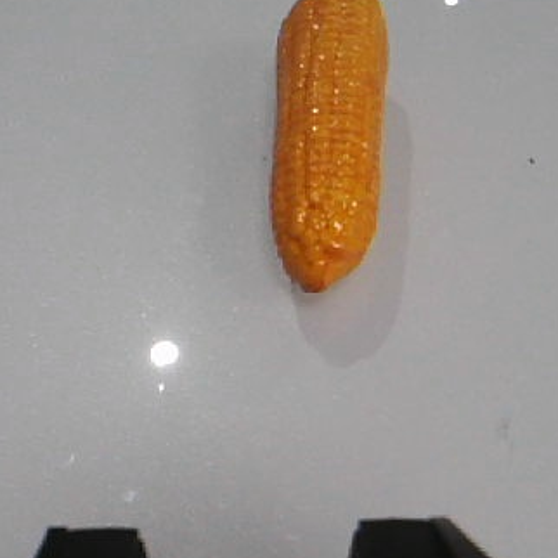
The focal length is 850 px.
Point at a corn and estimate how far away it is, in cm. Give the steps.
Pixel: (333, 54)
Edge pixels: (277, 136), (381, 141)
Size in the image = sqrt((381 - 277)^2 + (141 - 136)^2) = 104 px
True size: about 3.8 cm
Depth = focal length * true size / size in the image = 850 * 3.8 / 104 = 31.1 cm
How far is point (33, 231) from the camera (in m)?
0.345
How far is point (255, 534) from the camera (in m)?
0.270
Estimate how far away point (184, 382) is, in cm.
30.1
